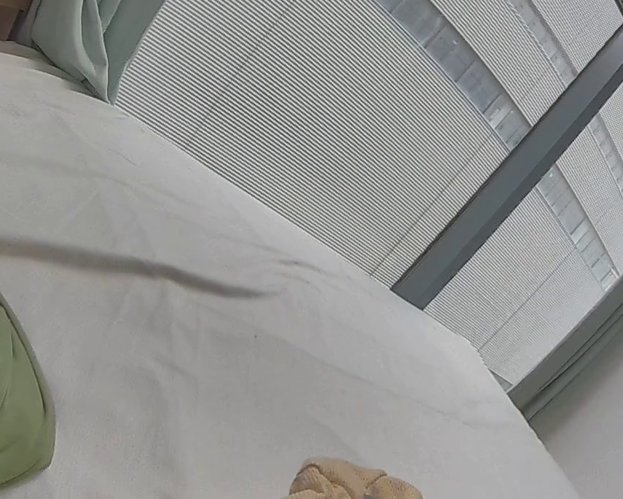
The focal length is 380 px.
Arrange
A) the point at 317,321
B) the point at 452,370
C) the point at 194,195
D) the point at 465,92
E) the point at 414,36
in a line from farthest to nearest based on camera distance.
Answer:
the point at 465,92 → the point at 414,36 → the point at 452,370 → the point at 194,195 → the point at 317,321

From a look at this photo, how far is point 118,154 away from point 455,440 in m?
0.843

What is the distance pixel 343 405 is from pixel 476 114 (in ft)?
4.081

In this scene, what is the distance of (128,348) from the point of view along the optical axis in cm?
32.9

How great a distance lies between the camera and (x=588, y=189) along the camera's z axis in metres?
1.448

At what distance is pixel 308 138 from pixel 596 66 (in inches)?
49.65

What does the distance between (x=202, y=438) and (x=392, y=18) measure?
4.151ft

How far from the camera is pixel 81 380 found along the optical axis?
0.873 ft

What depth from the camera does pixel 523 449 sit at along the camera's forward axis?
848 millimetres

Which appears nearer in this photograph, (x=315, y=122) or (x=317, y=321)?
(x=317, y=321)

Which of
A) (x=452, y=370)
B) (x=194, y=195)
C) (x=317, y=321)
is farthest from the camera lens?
(x=452, y=370)

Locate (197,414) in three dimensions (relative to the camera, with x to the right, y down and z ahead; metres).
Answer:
(-0.106, 0.146, 0.316)

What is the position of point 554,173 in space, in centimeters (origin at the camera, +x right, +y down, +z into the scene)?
(98.4, -34.1, 137.6)

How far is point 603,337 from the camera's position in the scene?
160.1 centimetres

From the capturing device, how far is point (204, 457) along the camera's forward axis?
0.280 metres

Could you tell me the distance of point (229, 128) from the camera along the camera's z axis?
114.9 cm

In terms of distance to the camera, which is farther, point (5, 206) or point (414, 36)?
point (414, 36)

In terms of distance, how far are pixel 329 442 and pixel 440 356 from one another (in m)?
0.766

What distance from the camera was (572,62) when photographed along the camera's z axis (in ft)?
4.275

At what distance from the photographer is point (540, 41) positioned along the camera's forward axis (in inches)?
48.79

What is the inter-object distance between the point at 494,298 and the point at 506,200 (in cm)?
47.5

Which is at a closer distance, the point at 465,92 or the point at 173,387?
the point at 173,387

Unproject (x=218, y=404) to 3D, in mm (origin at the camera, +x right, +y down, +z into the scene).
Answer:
(-92, 148, 344)
